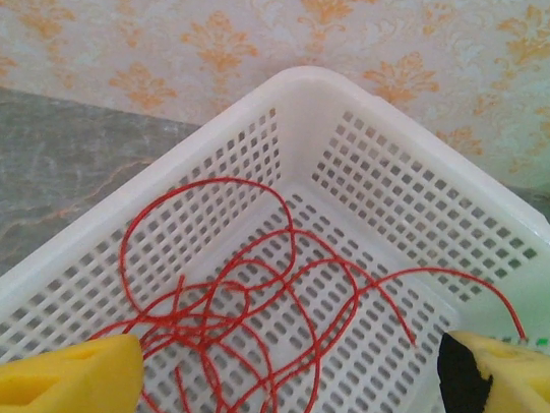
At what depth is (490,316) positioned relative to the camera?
293 mm

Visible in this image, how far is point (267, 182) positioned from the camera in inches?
13.41

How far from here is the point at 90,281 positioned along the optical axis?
239 millimetres

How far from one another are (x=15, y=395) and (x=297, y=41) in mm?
275

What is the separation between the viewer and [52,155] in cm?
35.5

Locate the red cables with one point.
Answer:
(255, 338)

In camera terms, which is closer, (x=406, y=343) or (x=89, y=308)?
(x=89, y=308)

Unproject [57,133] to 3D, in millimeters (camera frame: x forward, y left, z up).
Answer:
(365, 199, 66)

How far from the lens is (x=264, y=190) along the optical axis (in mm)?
344

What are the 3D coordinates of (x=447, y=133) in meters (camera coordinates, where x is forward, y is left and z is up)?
(0.351, -0.153, 0.064)

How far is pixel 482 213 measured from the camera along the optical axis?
272 mm

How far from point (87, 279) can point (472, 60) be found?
29.6cm

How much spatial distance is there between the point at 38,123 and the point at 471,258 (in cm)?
38.8

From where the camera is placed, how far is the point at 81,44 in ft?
1.061

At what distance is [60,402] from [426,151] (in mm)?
261

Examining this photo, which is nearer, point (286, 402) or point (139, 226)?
point (139, 226)

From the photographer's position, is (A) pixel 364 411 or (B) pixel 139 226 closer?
(B) pixel 139 226

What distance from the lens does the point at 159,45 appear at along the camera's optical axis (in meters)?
0.313
